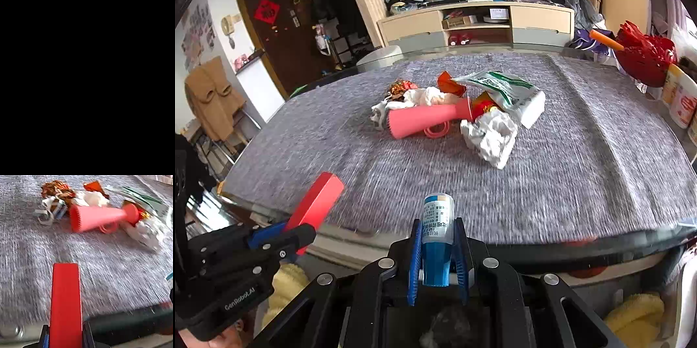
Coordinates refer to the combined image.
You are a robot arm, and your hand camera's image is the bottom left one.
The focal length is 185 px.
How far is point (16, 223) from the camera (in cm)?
22.9
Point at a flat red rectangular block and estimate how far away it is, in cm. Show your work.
Position in the image: (65, 312)
Endpoints: (50, 316), (82, 316)
Apparent size = 82 − 50 = 32 px
Physical size ≈ 2.0 cm
Distance from the camera = focal length × physical size ÷ apparent size = 185 × 2.0 ÷ 32 = 11.6 cm
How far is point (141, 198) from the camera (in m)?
0.25
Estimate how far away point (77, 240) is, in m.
0.22
